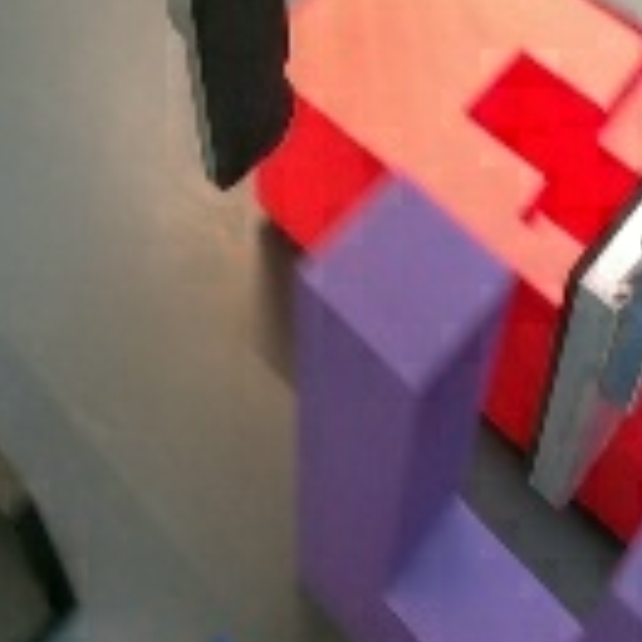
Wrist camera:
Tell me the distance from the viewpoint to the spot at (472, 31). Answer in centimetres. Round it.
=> 26
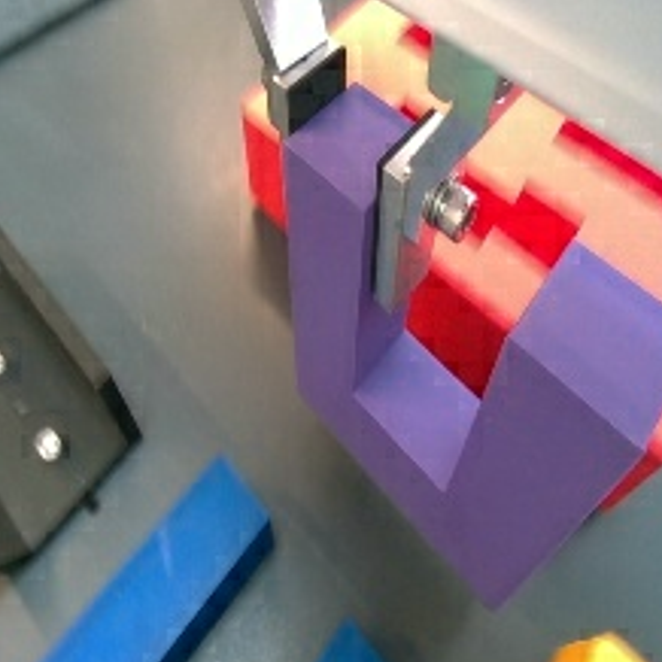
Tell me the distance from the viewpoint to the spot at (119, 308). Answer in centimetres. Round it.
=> 26
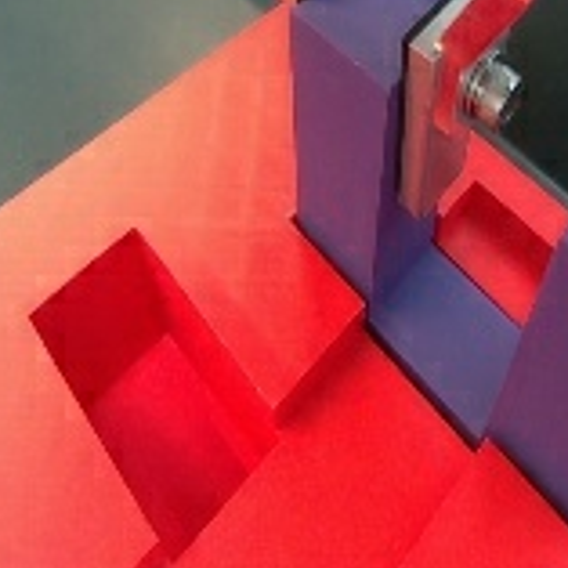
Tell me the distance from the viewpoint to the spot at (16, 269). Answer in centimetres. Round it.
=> 17
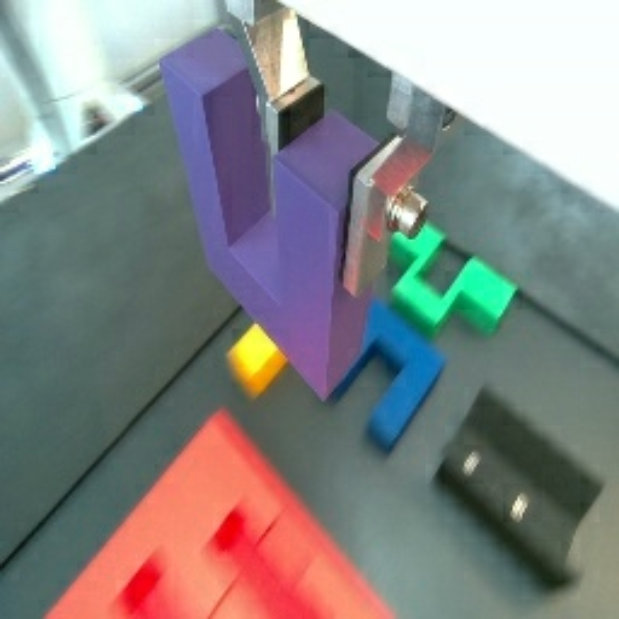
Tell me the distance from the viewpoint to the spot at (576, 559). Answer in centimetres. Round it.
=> 35
